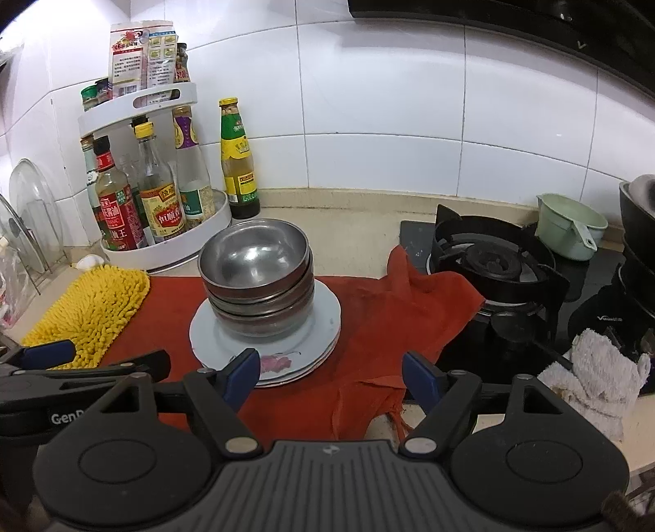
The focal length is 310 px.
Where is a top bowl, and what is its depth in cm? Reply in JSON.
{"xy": [256, 259], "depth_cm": 32.1}
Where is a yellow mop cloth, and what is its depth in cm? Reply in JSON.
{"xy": [96, 307], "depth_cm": 39.7}
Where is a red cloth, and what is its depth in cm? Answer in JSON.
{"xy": [403, 311], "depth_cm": 34.4}
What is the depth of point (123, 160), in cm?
54.0
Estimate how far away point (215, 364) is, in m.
0.289
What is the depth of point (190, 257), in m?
0.515
